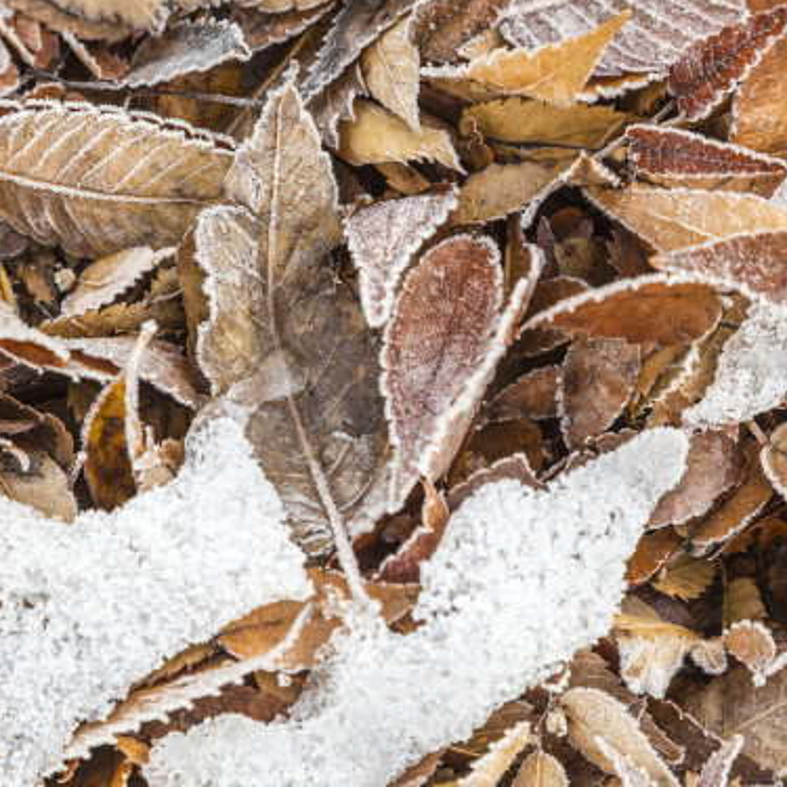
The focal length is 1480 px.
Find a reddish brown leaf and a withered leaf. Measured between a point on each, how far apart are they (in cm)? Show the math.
Reddish brown leaf: pixel (781, 269), depth ≈ 26.0 cm
Withered leaf: pixel (292, 324), depth ≈ 27.7 cm
Gap across the image ≈ 8.6 cm
Depth gap = 27.7 - 26.0 = 1.7 cm
Total distance = sqrt(gap across the image^2 + depth gap^2) = sqrt(8.6^2 + 1.7^2) = 8.8 cm
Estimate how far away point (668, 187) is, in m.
0.28
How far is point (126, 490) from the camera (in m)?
0.28
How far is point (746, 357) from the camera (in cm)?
28.3
